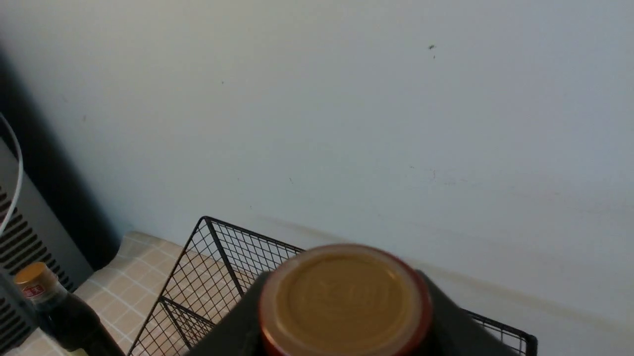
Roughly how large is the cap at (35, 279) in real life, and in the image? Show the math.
Physical span ≈ 3.6 cm
Opposite edges: (26, 266), (44, 292)
Span in pixels = √((44 − 26)² + (292 − 266)²) = 32 px
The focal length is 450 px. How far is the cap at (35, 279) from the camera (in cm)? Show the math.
Depth = focal length × physical span ÷ span in pixels = 450 × 3.6 ÷ 32 = 50.6 cm
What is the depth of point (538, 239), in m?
0.402
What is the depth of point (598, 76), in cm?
30.1
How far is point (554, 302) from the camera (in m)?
0.441
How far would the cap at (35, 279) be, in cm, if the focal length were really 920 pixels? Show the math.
Depth = focal length × physical span ÷ span in pixels = 920 × 3.6 ÷ 32 = 103.5 cm
